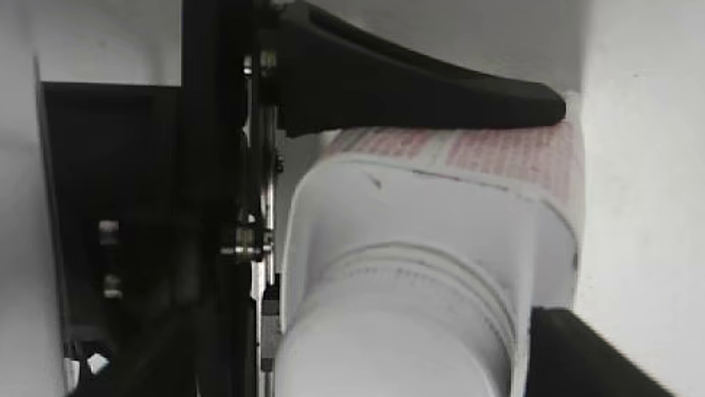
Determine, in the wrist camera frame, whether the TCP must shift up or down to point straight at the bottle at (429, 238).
up
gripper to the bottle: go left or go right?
right
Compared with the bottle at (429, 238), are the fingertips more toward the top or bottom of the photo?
bottom
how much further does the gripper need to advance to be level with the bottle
1.4 centimeters
